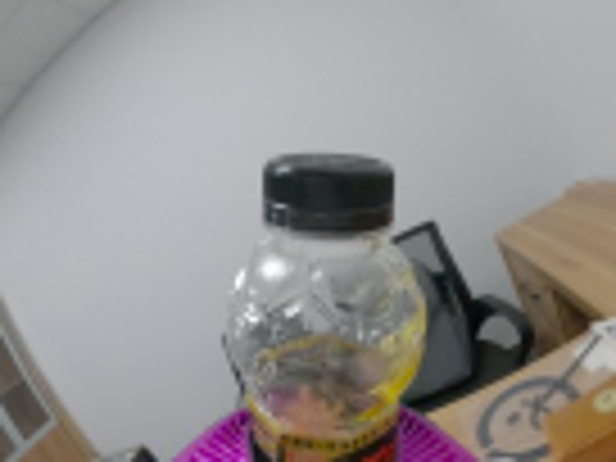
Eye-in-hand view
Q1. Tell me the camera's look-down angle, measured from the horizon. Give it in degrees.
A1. 4

